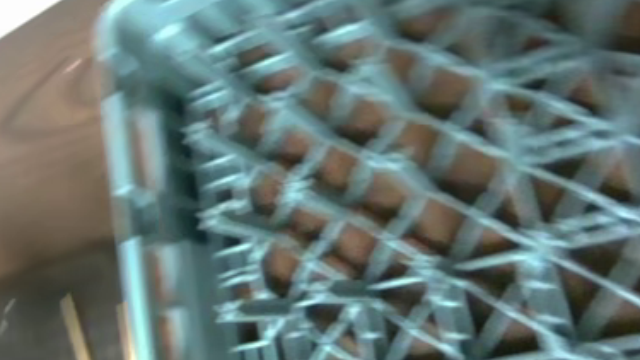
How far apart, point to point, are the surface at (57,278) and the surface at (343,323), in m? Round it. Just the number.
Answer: 0.26
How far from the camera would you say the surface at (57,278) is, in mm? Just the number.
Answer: 443
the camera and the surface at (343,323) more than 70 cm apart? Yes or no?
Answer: no
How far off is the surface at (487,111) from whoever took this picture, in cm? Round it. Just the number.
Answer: 34
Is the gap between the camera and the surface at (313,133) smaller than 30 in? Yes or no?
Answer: yes
